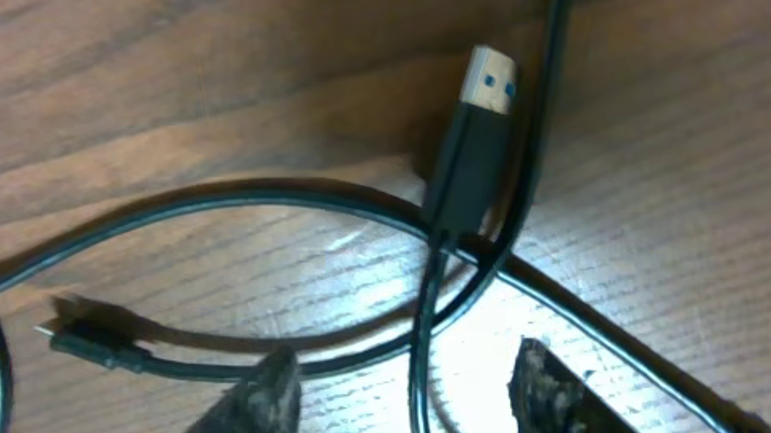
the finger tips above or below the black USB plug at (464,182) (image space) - Below.
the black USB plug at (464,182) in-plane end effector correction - 15 mm to the right and 28 mm up.
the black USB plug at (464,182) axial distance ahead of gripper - 37 mm.
